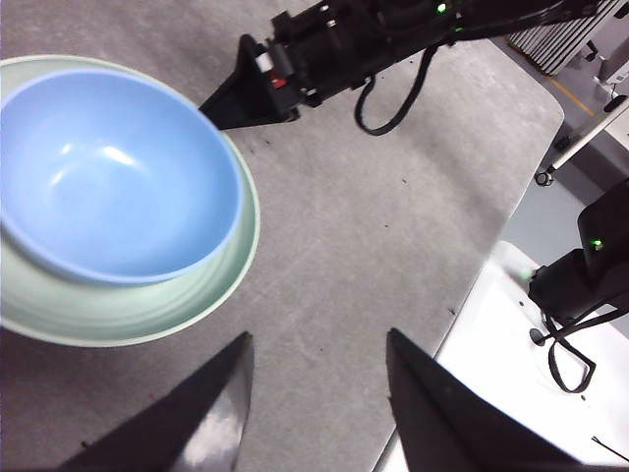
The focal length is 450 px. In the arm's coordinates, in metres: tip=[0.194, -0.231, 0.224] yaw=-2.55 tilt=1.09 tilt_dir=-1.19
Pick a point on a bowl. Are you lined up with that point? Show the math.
Bowl: at (108, 177)
Where the gripper would land if lowered straight down: below the image
Offset right in the image: about -0.098 m
Offset up in the image: about 0.162 m
Image right, in the arm's axes = (cos(yaw), sin(yaw)) = (cos(-2.55), sin(-2.55)) = (-0.830, -0.558)
Image up, in the arm's axes = (-sin(yaw), cos(yaw)) = (0.558, -0.830)
Move = offset right * image right + offset up * image up = -0.098 * (-0.830, -0.558) + 0.162 * (0.558, -0.830) = (0.172, -0.080) m
Goal = tip + move = (0.194, -0.231) + (0.172, -0.080) = (0.366, -0.311) m
Distance to move = sqrt(0.172^2 + (-0.080)^2) = 0.190 m
Lined up (within 0.02 m)? 0.190 >= 0.02, so no
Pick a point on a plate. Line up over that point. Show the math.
Plate: at (118, 315)
Where the gripper would land if lowered straight down: below the image
Offset right in the image: about -0.067 m
Offset up in the image: about 0.072 m
Image right, in the arm's axes = (cos(yaw), sin(yaw)) = (cos(-2.55), sin(-2.55)) = (-0.830, -0.558)
Image up, in the arm's axes = (-sin(yaw), cos(yaw)) = (0.558, -0.830)
Move = offset right * image right + offset up * image up = -0.067 * (-0.830, -0.558) + 0.072 * (0.558, -0.830) = (0.096, -0.022) m
Goal = tip + move = (0.194, -0.231) + (0.096, -0.022) = (0.290, -0.253) m
Distance to move = sqrt(0.096^2 + (-0.022)^2) = 0.098 m
Lined up to begin with (within 0.02 m)? 0.098 >= 0.02, so no
